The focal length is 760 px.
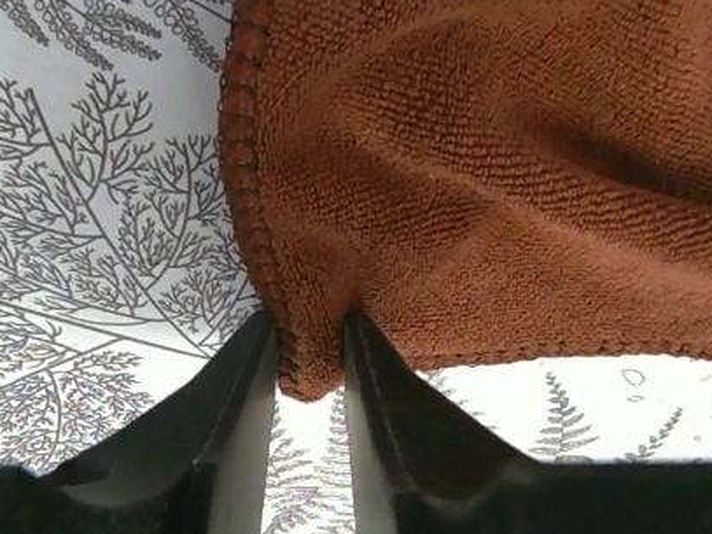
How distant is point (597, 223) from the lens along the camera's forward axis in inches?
5.08

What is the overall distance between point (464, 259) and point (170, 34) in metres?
0.07

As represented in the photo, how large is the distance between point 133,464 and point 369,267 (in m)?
0.07

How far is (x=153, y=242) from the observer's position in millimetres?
130

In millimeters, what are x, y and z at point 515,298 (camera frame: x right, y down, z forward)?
(31, 6, 148)

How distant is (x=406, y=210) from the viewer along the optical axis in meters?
0.13

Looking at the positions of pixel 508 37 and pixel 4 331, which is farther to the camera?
pixel 4 331

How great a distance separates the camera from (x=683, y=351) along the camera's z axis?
171mm

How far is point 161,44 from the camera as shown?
10.7 centimetres

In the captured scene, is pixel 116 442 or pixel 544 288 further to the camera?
pixel 544 288

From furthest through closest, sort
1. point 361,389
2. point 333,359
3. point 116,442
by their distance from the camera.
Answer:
point 333,359, point 361,389, point 116,442

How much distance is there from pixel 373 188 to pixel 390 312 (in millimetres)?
30

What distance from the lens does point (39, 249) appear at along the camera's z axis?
128mm

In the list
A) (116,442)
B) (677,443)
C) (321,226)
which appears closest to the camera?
(116,442)

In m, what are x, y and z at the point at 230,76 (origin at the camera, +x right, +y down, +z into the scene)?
(-0.018, -0.028, 0.108)

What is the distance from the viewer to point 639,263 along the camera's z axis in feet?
0.45

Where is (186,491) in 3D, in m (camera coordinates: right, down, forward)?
(-0.014, 0.019, 0.063)

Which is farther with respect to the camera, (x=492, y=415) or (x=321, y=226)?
(x=492, y=415)

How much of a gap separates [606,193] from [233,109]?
0.208 feet

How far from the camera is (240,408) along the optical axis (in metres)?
0.10

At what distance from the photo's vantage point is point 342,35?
0.10 metres

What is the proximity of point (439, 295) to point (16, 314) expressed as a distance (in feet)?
0.26

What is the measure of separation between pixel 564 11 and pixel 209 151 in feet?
0.19
